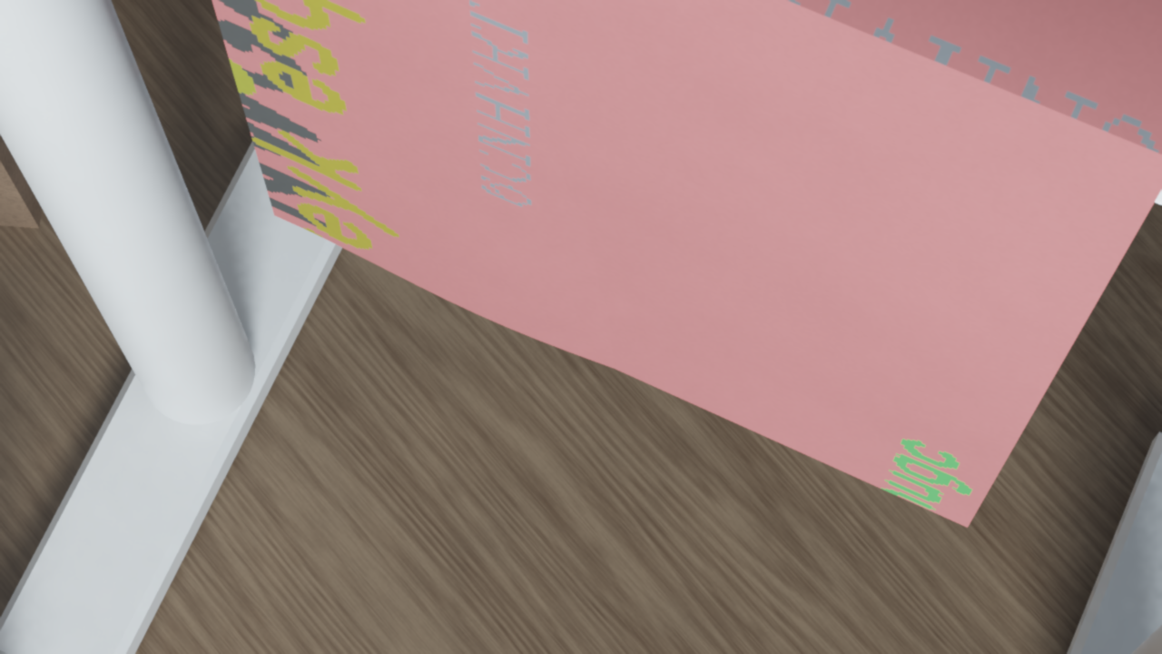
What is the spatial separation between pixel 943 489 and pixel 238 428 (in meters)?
0.271

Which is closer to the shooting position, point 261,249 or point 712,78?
point 712,78

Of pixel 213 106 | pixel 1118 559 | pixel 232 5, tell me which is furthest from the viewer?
pixel 213 106

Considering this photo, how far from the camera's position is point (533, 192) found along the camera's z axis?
0.347 m

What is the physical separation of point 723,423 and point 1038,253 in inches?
13.27

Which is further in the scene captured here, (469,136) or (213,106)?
(213,106)

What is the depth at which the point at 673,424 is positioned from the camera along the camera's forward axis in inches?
24.82

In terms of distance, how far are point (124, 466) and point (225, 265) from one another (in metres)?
0.054

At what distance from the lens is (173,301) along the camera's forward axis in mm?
537

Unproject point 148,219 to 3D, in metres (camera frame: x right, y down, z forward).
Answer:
(-0.081, -0.020, 0.495)

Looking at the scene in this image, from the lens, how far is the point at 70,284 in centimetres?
64.1

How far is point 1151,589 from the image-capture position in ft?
1.987

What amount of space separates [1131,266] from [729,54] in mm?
378

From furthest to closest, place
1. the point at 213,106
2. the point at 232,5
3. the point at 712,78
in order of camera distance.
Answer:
1. the point at 213,106
2. the point at 232,5
3. the point at 712,78

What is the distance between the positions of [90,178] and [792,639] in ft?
0.734

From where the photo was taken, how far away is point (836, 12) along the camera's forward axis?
0.266 m

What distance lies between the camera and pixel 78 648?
0.602 metres

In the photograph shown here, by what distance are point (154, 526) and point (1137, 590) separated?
0.226m

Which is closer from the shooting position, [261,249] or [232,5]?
[232,5]

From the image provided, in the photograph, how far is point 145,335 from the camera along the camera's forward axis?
1.812 feet

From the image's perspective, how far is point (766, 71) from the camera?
0.930ft

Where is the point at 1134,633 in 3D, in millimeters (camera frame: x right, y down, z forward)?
(126, 70, 603)

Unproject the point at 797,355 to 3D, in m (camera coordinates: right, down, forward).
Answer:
(0.029, 0.004, 0.359)
